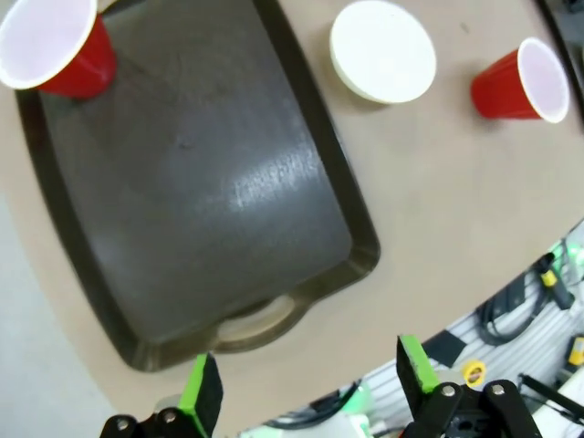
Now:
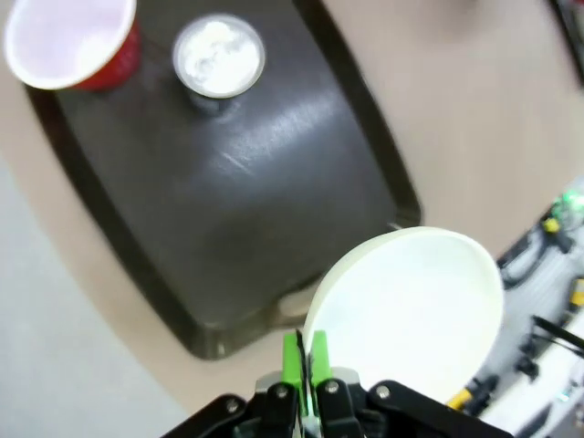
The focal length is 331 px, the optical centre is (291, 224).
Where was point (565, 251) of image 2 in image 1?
[564, 307]
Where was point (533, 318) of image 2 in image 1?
[521, 376]
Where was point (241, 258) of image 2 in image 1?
[184, 276]
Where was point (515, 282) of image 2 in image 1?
[504, 338]
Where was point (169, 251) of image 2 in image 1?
[118, 258]
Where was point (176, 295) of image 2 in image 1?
[121, 302]
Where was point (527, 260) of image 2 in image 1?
[519, 315]
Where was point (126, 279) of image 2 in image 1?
[78, 280]
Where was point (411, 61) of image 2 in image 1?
hidden
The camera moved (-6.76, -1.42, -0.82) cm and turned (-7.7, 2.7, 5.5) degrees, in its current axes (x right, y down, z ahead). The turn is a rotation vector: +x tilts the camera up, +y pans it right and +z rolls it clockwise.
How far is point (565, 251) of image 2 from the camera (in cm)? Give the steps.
In image 1: (564, 307)
Lens distortion: too large to triangulate
Estimated depth ≈ 62.9 cm
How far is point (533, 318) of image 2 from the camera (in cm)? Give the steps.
In image 1: (521, 376)
Lens distortion: too large to triangulate
Estimated depth ≈ 59.0 cm
